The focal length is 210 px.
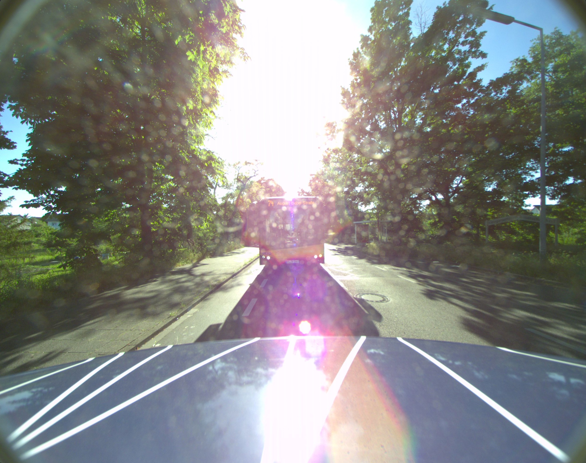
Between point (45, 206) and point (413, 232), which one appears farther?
point (413, 232)

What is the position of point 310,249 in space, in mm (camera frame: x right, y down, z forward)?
(638, 625, 7975)

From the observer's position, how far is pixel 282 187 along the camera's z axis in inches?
1795

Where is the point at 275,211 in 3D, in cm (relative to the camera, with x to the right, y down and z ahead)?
(-69, -86, 786)

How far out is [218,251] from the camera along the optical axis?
14.4 metres

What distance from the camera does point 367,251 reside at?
14.3m

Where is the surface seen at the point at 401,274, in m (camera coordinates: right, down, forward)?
(4.22, 1.59, 8.07)

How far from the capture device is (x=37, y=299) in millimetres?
4461

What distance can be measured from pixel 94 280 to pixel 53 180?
165 inches

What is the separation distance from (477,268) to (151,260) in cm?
1358

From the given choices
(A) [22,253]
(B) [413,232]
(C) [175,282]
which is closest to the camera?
(C) [175,282]

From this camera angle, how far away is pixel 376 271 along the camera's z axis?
8.54 meters

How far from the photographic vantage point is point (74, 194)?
300 inches

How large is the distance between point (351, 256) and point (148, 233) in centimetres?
1131

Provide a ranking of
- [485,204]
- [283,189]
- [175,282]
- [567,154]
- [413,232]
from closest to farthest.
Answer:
1. [175,282]
2. [567,154]
3. [485,204]
4. [413,232]
5. [283,189]

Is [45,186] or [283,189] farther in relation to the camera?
[283,189]

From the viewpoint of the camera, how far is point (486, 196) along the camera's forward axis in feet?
42.5

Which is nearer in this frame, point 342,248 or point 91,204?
point 91,204

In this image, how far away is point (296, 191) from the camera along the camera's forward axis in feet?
159

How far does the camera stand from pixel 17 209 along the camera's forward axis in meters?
6.48

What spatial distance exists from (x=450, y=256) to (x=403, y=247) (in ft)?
9.60

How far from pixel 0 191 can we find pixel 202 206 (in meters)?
5.17

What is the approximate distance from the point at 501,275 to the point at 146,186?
45.4 ft
